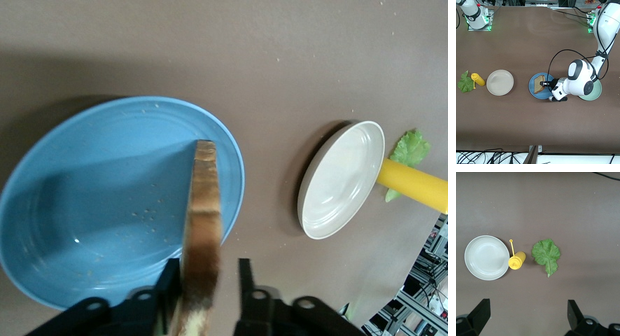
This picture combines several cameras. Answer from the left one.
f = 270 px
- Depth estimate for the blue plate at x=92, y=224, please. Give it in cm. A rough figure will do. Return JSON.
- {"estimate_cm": 22}
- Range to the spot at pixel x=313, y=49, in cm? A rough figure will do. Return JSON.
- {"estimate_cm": 30}
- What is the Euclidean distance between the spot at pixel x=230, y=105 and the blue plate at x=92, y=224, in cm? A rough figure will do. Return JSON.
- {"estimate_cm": 16}
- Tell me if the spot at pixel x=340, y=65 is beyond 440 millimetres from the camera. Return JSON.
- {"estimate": false}
